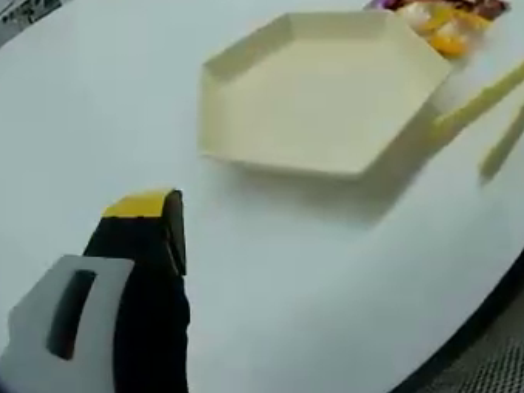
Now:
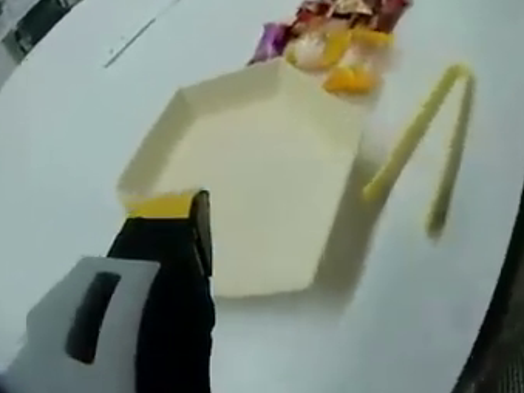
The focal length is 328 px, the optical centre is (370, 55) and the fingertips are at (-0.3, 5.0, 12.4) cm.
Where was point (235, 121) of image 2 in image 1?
[333, 50]
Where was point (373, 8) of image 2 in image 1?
[477, 0]
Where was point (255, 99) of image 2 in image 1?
[358, 38]
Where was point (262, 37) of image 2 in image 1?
out of view
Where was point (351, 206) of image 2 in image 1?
[417, 131]
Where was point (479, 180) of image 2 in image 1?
out of view
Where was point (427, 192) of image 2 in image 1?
[488, 144]
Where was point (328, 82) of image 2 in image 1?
[427, 41]
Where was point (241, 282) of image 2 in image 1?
[295, 161]
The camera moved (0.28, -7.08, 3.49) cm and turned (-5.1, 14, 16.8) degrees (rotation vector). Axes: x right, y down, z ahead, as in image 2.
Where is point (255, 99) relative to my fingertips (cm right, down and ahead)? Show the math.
Same point in image 1: (358, 38)
Lens distortion: small
With the camera's turn undone = (358, 38) rotated by (5.1, -14, -16.8) degrees = (267, 24)
Shift in y = 24 - 99 = -75 px
Pixels from centre = 24 - 55 = -31 px
Depth = (focal length · move down - pixels from centre · move ahead) / shift = (328 · (-7.08) - (-31) · 3.49) / (-75) = (-2322.24 - (-108.19)) / (-75) = -2214.05 / (-75) = 29.5 cm
Right of the camera ≈ -10.9 cm
Down from the camera ≈ 4.2 cm
Offset = (right, down, depth) - fingertips = (-10.9, 4.2, 29.5) - (-0.3, 5.0, 12.4) = (-10.6, -0.8, 17.1) cm
Between the fingers? no
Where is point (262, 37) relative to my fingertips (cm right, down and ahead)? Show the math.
Same point in image 1: out of view, so can't triangulate
Estimated depth ≈ 35.1 cm
Right of the camera ≈ -12.1 cm
Down from the camera ≈ -2.0 cm
Offset = (right, down, depth) - fingertips = (-12.1, -2.0, 35.1) - (-0.3, 5.0, 12.4) = (-11.8, -7.0, 22.7) cm
Between the fingers? no
